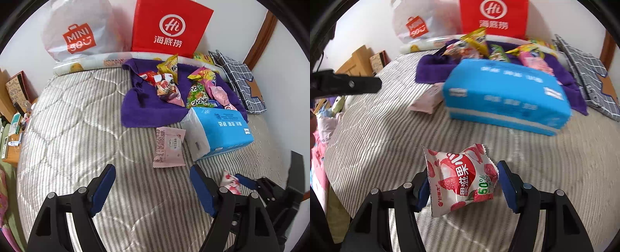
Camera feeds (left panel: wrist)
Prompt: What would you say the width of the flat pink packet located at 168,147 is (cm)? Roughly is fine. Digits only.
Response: 4

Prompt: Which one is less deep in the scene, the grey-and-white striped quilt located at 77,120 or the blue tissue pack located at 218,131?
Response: blue tissue pack

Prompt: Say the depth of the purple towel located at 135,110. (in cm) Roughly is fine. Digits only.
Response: 20

